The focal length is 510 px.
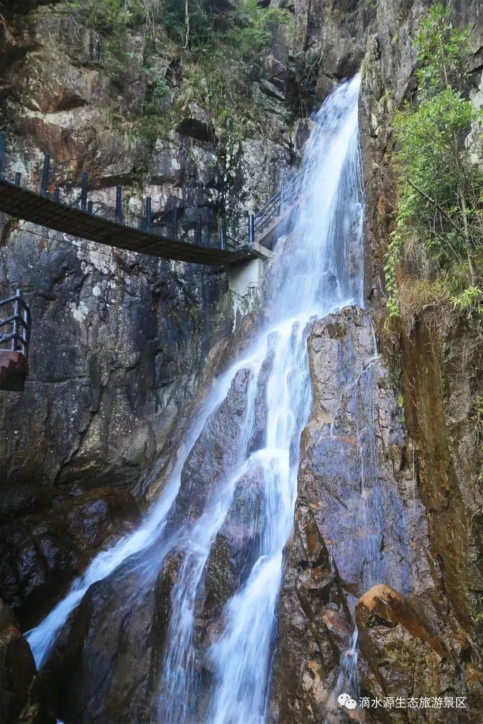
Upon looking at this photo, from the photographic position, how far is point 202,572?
25.0 feet

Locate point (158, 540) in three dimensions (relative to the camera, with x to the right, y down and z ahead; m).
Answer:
(-1.58, 3.40, 9.68)

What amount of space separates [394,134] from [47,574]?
33.1 ft

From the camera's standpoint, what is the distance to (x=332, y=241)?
1249cm

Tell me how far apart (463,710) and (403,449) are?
9.23 feet

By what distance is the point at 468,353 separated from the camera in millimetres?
6195

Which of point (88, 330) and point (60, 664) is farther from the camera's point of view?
point (88, 330)

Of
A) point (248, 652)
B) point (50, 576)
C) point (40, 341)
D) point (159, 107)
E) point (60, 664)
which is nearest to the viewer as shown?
point (248, 652)

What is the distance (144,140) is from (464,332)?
1201 cm

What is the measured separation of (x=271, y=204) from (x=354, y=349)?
769cm

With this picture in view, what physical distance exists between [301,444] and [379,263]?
355 centimetres

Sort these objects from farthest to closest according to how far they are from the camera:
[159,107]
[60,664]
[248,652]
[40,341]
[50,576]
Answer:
[159,107] → [40,341] → [50,576] → [60,664] → [248,652]

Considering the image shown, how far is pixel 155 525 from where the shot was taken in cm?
1040

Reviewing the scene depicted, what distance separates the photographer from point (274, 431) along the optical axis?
30.0ft

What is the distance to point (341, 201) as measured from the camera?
12.9 metres

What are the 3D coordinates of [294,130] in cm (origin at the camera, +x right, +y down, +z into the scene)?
(177, -783, 1711)

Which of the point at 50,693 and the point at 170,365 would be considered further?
the point at 170,365

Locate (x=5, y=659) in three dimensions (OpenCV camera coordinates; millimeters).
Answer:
(-3049, 3845, 6535)

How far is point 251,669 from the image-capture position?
648cm

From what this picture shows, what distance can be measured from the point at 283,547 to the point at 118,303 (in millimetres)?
8764

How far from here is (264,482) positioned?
820cm

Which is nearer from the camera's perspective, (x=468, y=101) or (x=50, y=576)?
(x=468, y=101)

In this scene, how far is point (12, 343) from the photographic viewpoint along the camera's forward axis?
7516 millimetres
